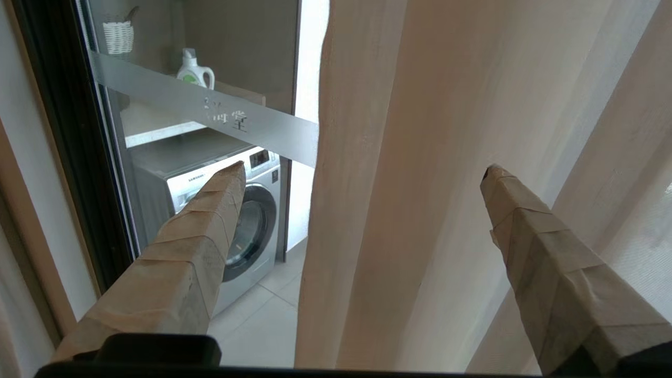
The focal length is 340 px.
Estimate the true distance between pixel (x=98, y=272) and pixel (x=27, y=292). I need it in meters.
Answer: Approximately 0.245 m.
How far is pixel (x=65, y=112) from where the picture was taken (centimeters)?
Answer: Approximately 80.6 cm.
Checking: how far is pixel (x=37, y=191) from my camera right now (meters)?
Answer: Approximately 0.845 m.
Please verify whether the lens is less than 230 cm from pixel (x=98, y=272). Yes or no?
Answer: Yes.
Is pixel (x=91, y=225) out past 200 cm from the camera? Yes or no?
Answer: No.
